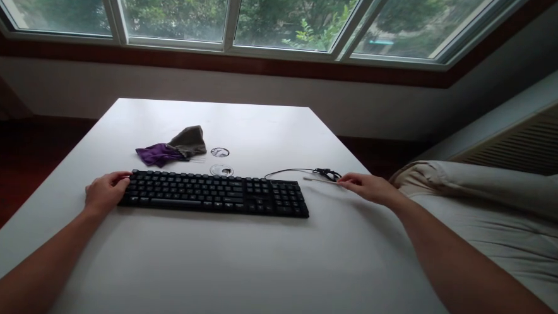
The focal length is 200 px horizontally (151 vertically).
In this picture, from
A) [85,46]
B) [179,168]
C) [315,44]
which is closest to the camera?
[179,168]

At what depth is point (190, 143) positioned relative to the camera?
0.575m

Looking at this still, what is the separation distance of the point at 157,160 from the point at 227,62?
118.3cm

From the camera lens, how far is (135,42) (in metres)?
1.111

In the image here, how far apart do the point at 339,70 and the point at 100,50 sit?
1.626 meters

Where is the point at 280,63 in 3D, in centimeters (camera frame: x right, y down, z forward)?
(-0.5, -83.1, 143.6)

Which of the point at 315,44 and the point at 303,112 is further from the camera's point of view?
the point at 315,44

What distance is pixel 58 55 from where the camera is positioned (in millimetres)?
922

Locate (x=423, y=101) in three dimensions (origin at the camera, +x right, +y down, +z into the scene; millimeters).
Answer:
(1127, -619, 2234)

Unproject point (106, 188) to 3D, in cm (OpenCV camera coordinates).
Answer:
(-34.9, 8.8, 31.7)

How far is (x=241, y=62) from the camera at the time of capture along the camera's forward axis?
4.428 feet

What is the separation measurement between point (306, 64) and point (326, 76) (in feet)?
0.771

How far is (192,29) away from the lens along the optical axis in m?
5.503

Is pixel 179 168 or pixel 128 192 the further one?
pixel 179 168

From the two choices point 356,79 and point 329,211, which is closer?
point 329,211

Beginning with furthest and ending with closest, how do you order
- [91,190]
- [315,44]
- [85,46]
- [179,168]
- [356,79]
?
1. [315,44]
2. [356,79]
3. [85,46]
4. [179,168]
5. [91,190]

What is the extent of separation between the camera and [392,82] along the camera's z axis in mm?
1905

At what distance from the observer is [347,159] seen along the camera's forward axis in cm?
79.5

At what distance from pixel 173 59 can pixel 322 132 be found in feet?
3.673

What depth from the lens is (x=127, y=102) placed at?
0.722 metres

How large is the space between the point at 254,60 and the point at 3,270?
163.7cm

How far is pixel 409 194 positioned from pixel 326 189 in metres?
1.336

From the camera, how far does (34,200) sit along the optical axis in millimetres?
282
